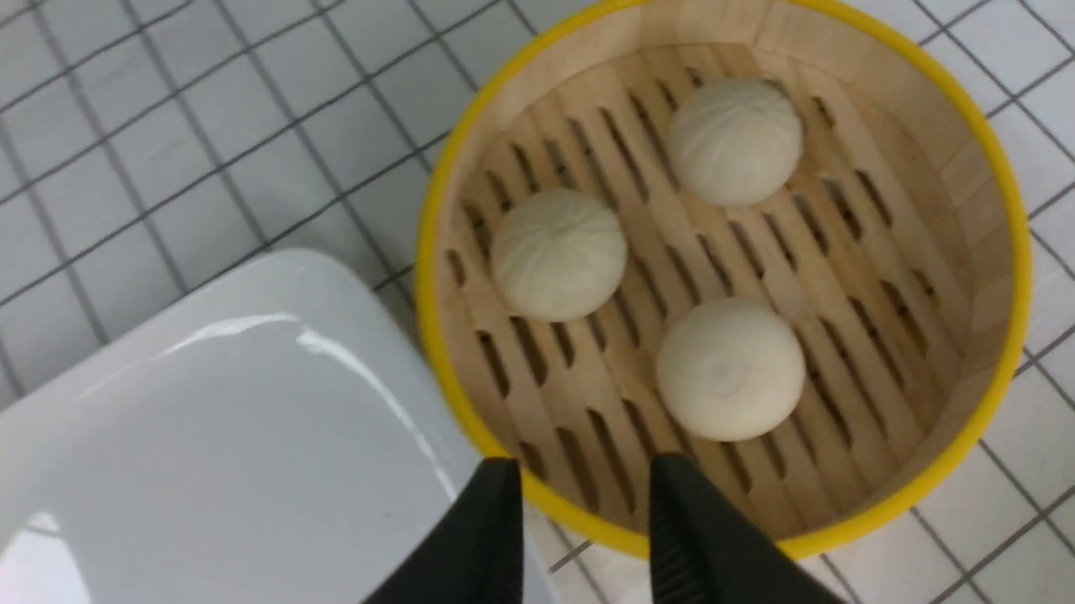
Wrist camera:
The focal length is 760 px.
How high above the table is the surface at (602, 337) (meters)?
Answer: 0.029 meters
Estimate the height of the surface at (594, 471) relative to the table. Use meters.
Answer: 0.034 meters
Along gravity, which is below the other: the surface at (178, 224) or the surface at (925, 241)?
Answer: the surface at (178, 224)
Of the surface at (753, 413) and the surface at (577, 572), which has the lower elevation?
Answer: the surface at (577, 572)
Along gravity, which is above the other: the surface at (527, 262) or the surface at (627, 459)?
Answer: the surface at (527, 262)
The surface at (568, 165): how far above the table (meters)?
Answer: 0.034 meters
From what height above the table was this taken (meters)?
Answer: 0.321 meters
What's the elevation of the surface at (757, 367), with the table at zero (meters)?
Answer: 0.063 meters
